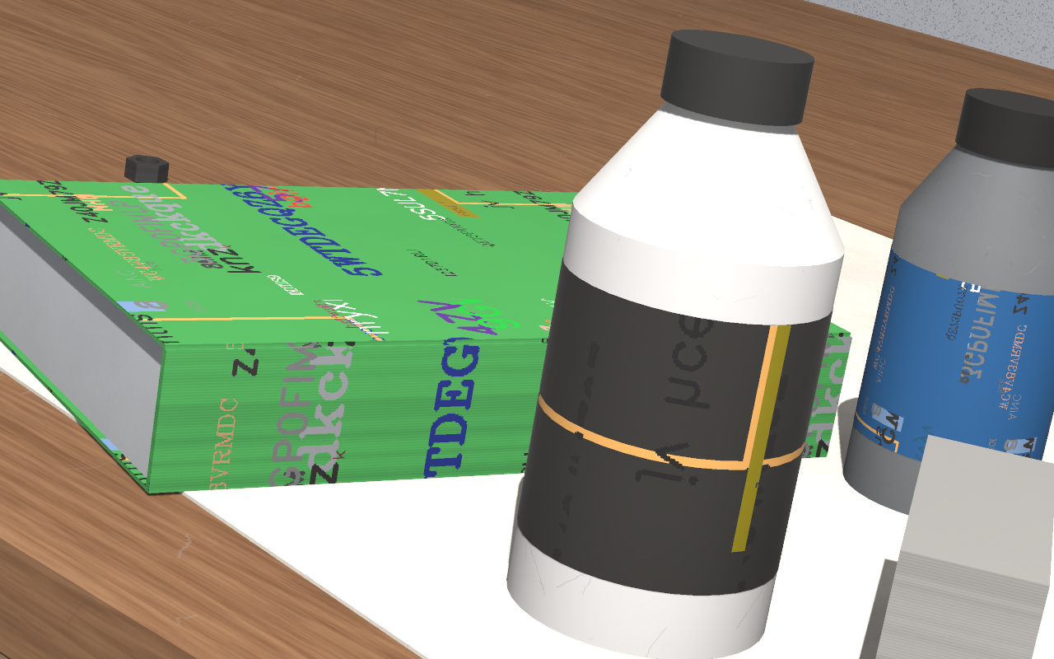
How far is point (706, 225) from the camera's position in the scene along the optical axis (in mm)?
463

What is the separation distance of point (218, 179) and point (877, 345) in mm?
299

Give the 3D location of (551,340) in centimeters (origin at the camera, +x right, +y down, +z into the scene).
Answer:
(0.5, 0.2, 49.2)

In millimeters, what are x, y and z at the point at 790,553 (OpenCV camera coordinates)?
(63, 54, 558)

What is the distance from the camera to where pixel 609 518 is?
0.480 meters

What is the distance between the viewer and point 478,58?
3.710ft

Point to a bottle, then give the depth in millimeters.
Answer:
(682, 366), 468 millimeters

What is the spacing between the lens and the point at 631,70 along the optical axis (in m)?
1.171

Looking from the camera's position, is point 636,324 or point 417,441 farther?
point 417,441

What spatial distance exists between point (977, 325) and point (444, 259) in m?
0.144

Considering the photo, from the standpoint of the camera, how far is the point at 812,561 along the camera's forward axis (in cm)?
55.5

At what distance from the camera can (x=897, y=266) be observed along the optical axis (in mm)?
596

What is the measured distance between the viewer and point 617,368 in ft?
1.550

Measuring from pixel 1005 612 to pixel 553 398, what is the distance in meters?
0.104

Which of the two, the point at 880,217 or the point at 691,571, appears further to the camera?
the point at 880,217

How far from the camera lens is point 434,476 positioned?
22.32 inches

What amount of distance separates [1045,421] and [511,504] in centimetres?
14.5

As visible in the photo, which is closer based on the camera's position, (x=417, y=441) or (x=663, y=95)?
(x=663, y=95)
